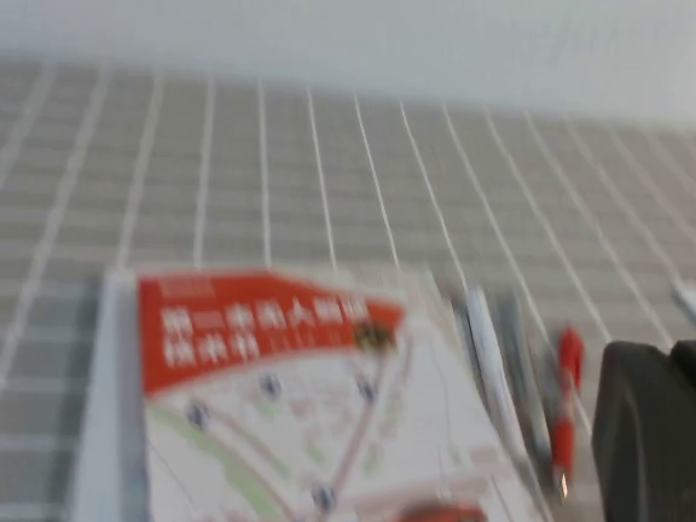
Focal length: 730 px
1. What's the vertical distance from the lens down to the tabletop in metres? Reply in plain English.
It's 0.323 meters up.
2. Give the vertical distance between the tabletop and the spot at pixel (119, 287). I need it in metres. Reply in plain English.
Its height is 0.017 meters.
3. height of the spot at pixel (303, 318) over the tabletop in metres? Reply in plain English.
Its height is 0.036 meters.
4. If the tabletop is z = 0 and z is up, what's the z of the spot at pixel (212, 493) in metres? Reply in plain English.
It's 0.034 meters up.
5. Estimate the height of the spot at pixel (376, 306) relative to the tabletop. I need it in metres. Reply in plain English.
It's 0.036 meters up.
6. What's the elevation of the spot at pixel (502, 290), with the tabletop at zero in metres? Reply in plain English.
Its height is 0.000 meters.
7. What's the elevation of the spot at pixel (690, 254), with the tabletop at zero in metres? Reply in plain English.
Its height is 0.000 meters.
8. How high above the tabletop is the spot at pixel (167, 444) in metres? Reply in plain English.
It's 0.033 meters up.
